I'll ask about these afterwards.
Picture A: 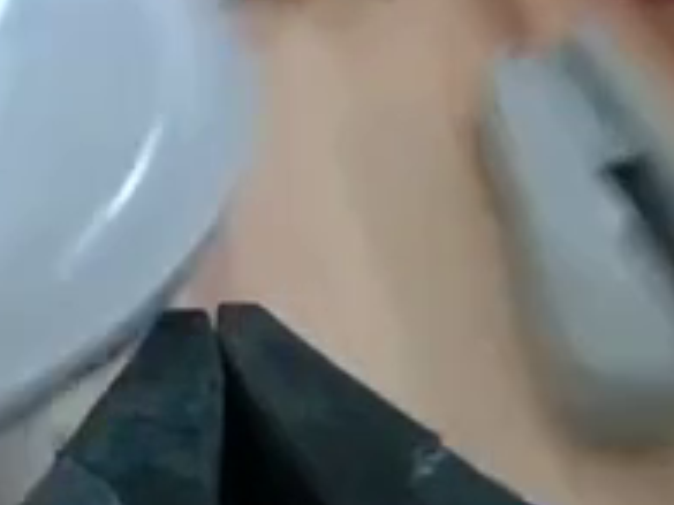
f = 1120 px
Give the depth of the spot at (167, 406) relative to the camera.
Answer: 3.2 inches
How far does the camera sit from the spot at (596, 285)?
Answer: 10.9 inches
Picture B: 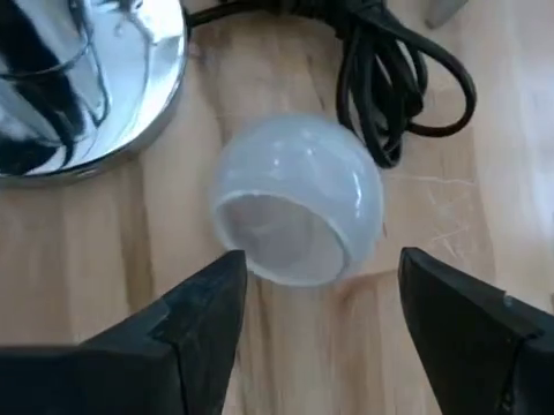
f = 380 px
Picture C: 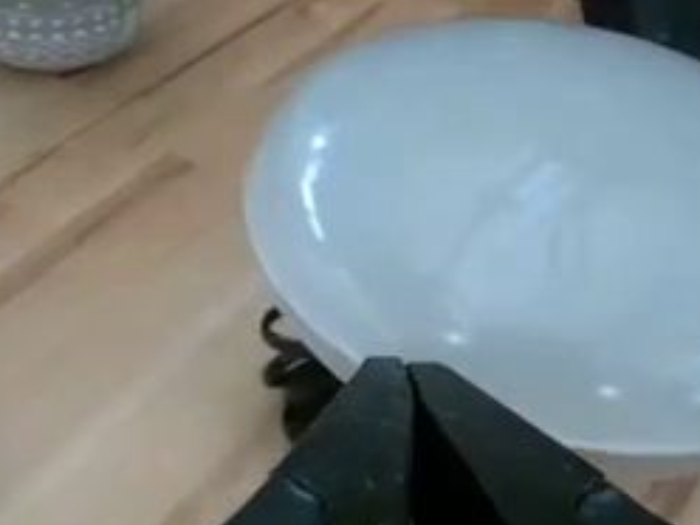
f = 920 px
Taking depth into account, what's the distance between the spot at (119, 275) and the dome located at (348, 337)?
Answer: 10.1 inches
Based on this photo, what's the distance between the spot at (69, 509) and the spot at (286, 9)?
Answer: 13.4 inches
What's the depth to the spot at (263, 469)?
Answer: 11.6 inches
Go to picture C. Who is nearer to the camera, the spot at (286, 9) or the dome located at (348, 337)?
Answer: the dome located at (348, 337)
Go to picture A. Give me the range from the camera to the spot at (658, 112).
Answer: 12.2 inches
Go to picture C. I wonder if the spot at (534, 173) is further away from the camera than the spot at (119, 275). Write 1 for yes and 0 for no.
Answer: 0
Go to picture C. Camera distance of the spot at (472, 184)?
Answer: 5.1 inches
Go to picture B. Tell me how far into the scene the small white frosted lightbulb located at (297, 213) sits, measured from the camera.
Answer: 4.4 inches
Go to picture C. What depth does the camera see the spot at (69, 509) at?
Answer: 10.8 inches
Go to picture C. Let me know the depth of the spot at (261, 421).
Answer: 12.1 inches
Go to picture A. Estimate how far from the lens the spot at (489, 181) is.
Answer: 13.2 inches
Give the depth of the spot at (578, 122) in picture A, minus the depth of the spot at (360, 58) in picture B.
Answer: 6.8 inches
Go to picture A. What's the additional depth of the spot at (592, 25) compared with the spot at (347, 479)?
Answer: 10.2 inches
